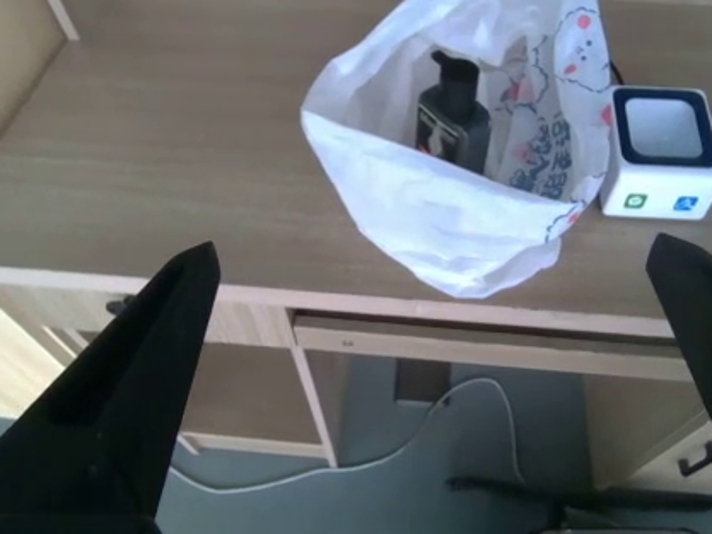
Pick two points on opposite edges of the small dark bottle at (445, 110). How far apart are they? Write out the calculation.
Physical size ≈ 5.8 cm
Opposite edges: (419, 105), (488, 118)
Size in pixels = sqrt((488 - 419)^2 + (118 - 105)^2) = 70 px
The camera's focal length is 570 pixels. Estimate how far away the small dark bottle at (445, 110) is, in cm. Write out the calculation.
Depth = focal length * physical size / size in pixels = 570 * 5.8 / 70 = 47.2 cm
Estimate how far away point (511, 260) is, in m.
0.454
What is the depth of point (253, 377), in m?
1.083
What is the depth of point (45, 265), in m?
0.500
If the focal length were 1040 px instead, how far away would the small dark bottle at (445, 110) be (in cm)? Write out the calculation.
Depth = focal length * physical size / size in pixels = 1040 * 5.8 / 70 = 86.2 cm
